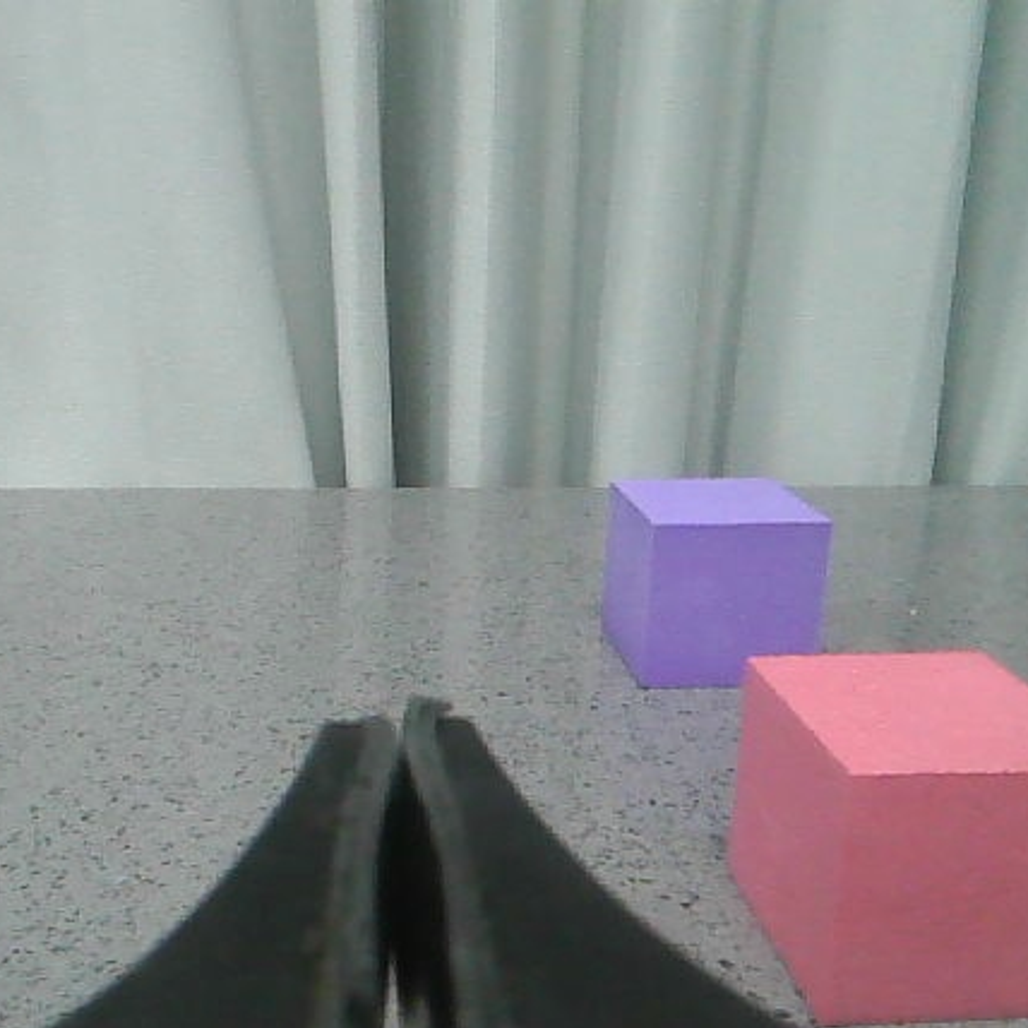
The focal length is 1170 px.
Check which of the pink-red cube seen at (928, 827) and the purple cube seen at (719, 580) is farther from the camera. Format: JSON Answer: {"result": "purple cube"}
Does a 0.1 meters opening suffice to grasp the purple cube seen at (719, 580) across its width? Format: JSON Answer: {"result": true}
